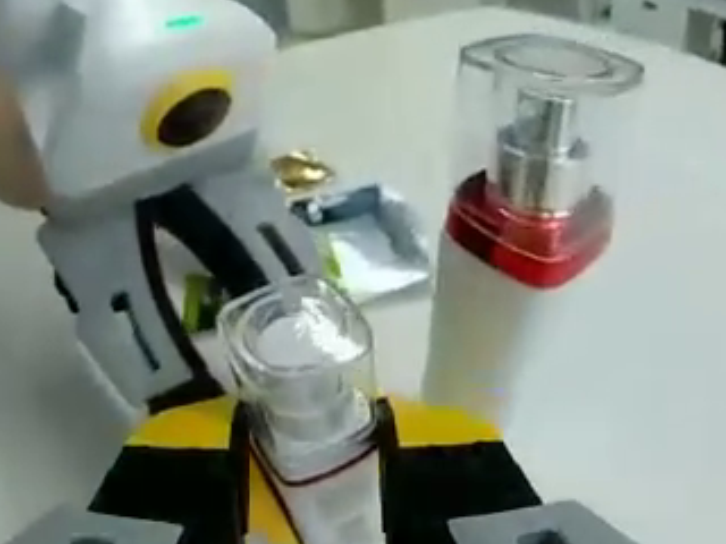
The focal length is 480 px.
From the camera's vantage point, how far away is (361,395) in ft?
0.353

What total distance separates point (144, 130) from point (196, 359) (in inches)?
2.83

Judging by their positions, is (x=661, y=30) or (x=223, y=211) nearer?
(x=223, y=211)

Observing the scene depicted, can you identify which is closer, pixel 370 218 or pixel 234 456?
pixel 234 456

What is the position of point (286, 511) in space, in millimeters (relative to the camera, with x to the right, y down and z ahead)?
(-20, 70, 126)

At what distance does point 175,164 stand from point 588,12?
79.77 inches

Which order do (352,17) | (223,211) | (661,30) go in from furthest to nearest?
(352,17)
(661,30)
(223,211)

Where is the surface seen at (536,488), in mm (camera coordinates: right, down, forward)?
(75, 96, 184)

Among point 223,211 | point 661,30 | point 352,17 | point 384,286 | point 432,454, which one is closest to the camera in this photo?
point 432,454

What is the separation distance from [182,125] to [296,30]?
3.783 metres

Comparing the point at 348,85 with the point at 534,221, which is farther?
the point at 348,85

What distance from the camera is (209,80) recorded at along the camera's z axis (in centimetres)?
10.8

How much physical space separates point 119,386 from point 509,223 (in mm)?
116

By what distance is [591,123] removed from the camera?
9.1 cm

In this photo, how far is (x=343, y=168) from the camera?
399mm

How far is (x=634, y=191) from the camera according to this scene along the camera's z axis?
0.357 m

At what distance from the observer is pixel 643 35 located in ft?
5.778

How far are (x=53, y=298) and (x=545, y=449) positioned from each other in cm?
30.2

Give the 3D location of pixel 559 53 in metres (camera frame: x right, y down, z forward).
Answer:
(0.047, -0.049, 0.097)

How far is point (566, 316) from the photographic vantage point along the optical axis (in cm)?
26.0

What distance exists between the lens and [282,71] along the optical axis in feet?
2.065

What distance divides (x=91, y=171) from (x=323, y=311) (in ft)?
0.235

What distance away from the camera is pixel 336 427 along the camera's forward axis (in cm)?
10.6
